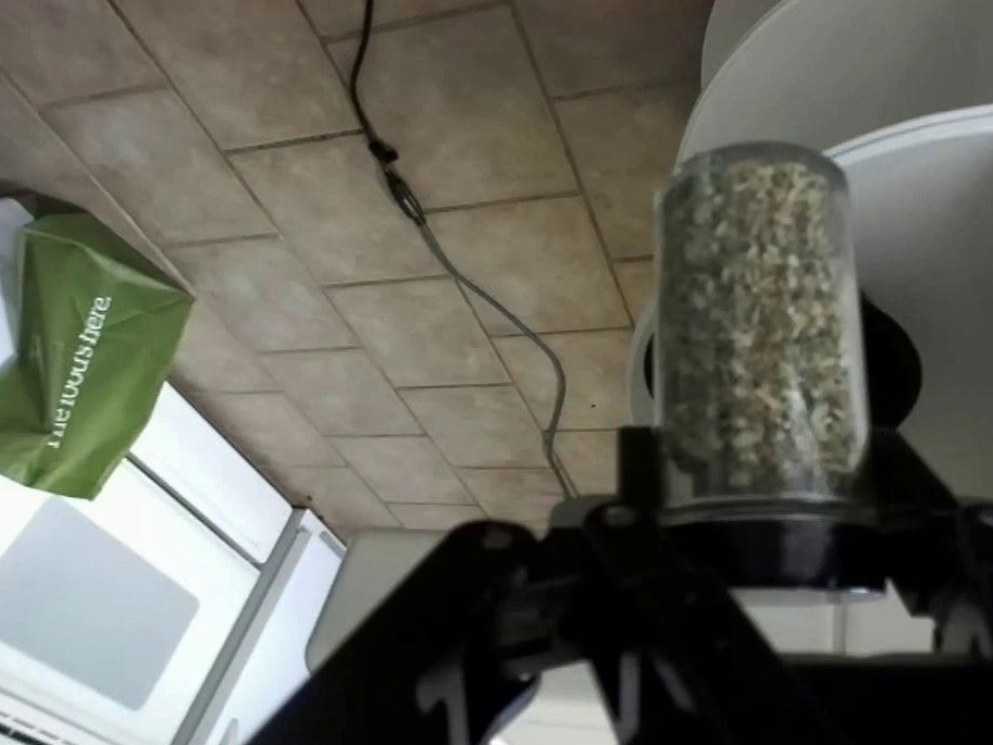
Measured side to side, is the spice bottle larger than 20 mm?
yes
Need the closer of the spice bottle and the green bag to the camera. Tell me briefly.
Pretty sure it's the spice bottle.
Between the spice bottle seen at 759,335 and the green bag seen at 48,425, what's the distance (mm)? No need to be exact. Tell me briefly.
I'd say 1674 mm.
